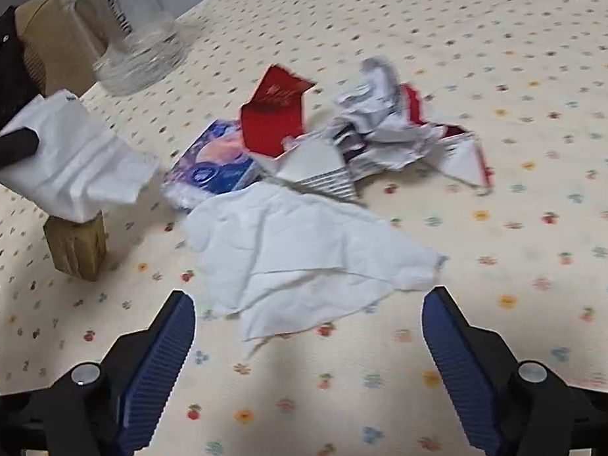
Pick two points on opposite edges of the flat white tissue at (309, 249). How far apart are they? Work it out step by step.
True span ≈ 6.3 cm
Edge pixels: (291, 190), (332, 320)
Span in the image = sqrt((332 - 291)^2 + (320 - 190)^2) = 136 px
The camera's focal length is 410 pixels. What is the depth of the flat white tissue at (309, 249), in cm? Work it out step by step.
Depth = focal length * true span / span in the image = 410 * 6.3 / 136 = 19.0 cm
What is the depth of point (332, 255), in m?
0.177
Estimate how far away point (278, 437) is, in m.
0.144
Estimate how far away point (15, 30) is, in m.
0.573
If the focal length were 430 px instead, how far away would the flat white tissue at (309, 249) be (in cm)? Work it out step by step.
Depth = focal length * true span / span in the image = 430 * 6.3 / 136 = 19.9 cm
